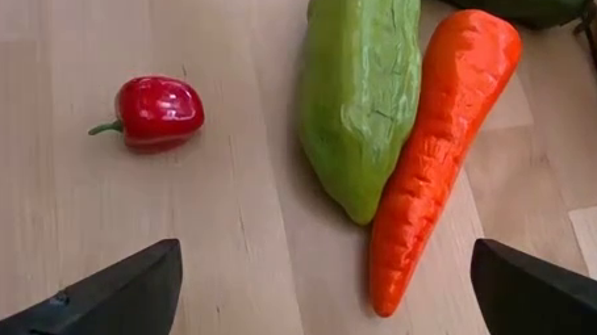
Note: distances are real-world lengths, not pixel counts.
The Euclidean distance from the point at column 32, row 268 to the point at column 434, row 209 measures 16.5cm.
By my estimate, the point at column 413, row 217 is 17.4cm from the camera.
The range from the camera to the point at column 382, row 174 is 17.1cm.
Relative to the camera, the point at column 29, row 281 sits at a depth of 16.4cm.
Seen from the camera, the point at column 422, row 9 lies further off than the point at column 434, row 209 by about 6.1cm.
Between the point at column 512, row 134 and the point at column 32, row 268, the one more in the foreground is the point at column 32, row 268.
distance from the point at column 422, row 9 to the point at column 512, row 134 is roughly 8.2cm
